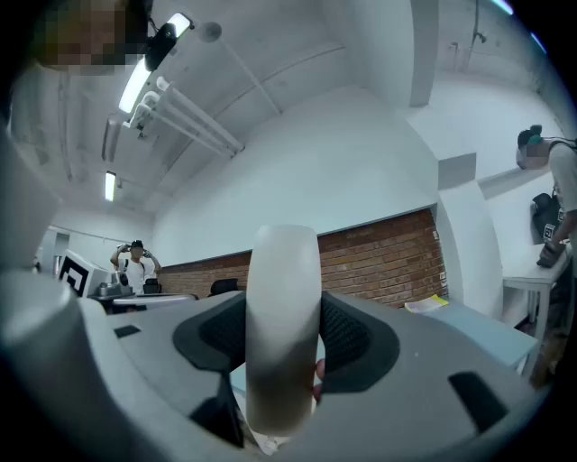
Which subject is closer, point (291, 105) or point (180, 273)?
point (291, 105)

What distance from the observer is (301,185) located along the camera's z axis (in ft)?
3.691

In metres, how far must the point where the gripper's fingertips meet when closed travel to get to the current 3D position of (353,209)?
0.935

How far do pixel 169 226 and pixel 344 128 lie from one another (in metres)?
3.541

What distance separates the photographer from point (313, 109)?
125.7cm

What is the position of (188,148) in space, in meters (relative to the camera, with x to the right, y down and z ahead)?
(-1.585, -1.271, 1.700)

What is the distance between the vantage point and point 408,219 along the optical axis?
81.5cm

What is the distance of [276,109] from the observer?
1392 millimetres

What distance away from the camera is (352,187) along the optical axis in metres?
0.924

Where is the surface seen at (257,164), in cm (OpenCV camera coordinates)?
(-35.0, -72.0, 144.2)

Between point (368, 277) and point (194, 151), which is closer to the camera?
point (368, 277)

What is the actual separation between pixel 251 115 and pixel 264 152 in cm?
67.4

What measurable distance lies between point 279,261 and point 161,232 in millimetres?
4159

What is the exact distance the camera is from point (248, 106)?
1344mm

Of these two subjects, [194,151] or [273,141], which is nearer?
[273,141]

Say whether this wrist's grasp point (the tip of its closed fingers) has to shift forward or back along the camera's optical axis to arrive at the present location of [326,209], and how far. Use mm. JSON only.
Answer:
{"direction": "forward", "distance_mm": 880}

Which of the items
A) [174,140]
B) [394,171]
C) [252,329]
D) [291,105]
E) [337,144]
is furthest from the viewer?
[174,140]

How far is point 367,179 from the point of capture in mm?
884

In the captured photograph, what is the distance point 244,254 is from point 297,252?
146.3 centimetres

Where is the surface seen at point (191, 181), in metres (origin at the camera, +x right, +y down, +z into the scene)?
(-1.900, -0.909, 2.270)

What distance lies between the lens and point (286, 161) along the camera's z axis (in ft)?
4.127

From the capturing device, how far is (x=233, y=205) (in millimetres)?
1487

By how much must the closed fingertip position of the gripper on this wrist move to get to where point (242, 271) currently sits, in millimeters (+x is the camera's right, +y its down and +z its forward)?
(-490, 421, 1306)

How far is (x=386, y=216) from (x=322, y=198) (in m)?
0.475

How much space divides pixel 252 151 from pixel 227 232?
41.00 inches

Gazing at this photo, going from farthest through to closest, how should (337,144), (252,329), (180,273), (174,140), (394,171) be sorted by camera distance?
(180,273) → (174,140) → (337,144) → (394,171) → (252,329)

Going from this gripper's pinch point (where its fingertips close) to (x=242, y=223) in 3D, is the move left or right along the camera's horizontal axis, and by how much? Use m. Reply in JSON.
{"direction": "left", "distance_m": 0.457}
